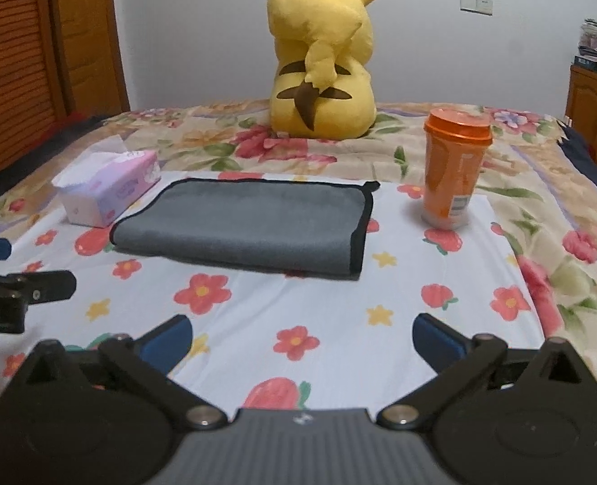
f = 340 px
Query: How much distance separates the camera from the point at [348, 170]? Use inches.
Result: about 22 inches
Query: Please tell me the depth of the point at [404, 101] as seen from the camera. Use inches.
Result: about 61 inches
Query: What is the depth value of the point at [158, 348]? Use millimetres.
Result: about 102 millimetres
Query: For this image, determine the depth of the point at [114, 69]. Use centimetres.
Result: about 158 centimetres
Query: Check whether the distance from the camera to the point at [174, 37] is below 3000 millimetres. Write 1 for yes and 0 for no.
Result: 1
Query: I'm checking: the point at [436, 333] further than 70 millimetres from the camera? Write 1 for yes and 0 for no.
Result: 1
